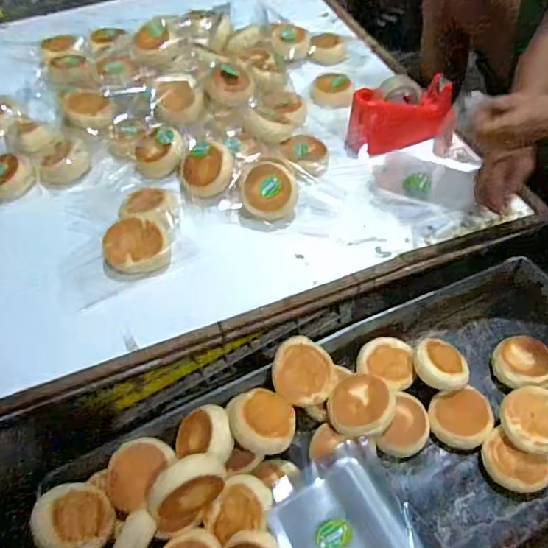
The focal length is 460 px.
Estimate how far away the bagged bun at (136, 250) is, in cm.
70.0
